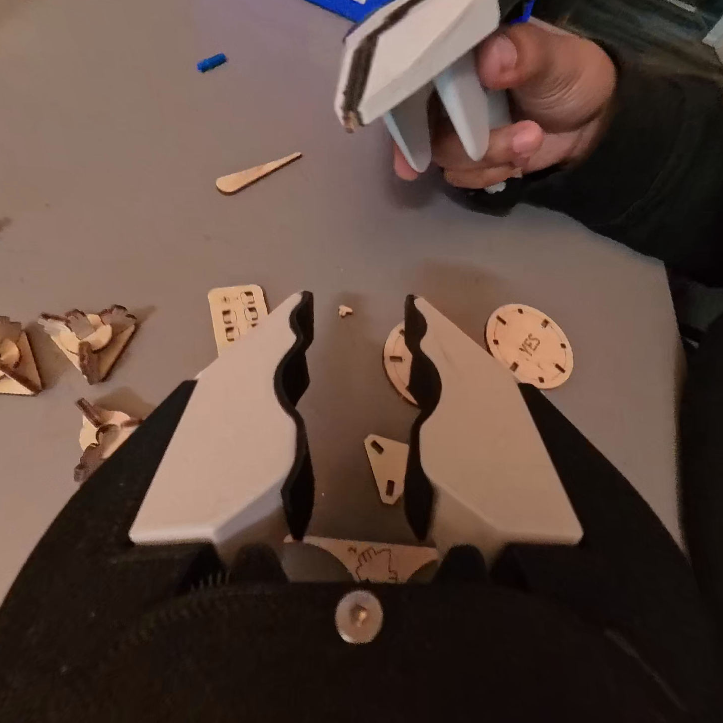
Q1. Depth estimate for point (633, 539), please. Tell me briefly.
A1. The photo places point (633, 539) at a depth of 6.4 cm.

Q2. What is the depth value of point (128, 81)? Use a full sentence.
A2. From the viewpoint of this photo, point (128, 81) is 23.8 cm away.

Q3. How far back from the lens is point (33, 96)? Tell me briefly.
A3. Measured from the camera, point (33, 96) is 21.6 cm away.

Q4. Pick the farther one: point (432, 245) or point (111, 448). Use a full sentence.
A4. Of point (432, 245) and point (111, 448), the more remote from the camera is point (432, 245).

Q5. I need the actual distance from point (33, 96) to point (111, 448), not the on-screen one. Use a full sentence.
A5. The actual distance between point (33, 96) and point (111, 448) is close to 21.1 cm.

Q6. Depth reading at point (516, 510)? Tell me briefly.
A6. Judging by eye, point (516, 510) is 6.8 cm from the camera.

